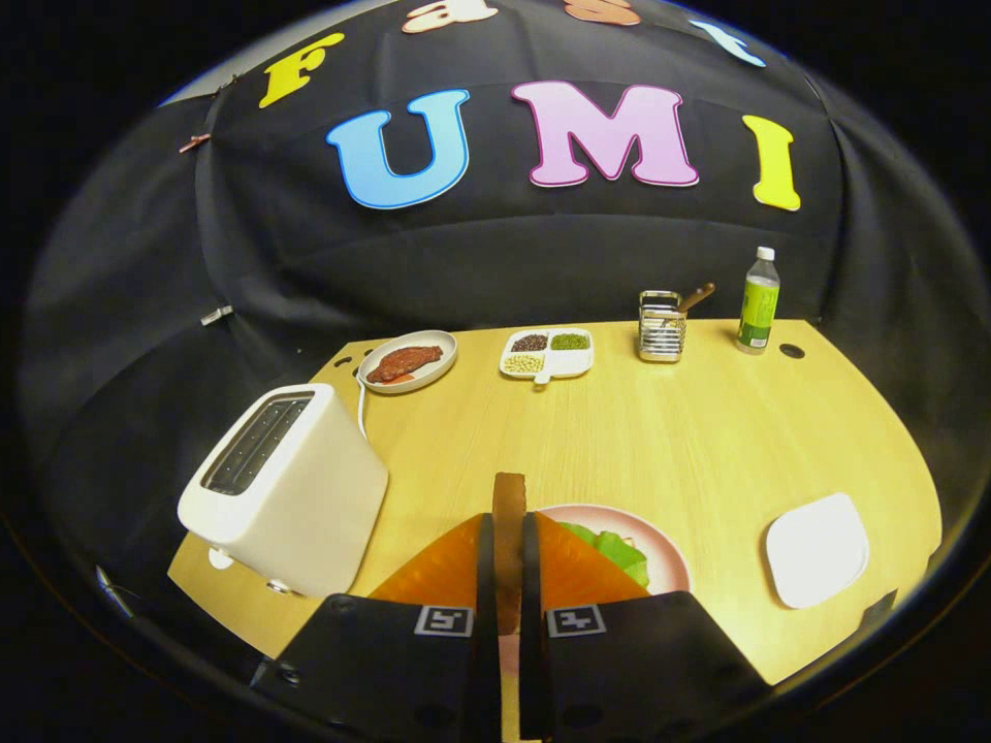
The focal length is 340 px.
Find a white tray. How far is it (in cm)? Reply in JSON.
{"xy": [563, 362], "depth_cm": 53.5}
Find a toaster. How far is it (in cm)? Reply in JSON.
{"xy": [283, 493], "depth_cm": 19.6}
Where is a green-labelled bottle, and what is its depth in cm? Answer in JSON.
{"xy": [760, 280], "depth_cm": 42.1}
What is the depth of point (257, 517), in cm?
16.5
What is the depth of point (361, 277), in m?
0.691
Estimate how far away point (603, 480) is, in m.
0.338
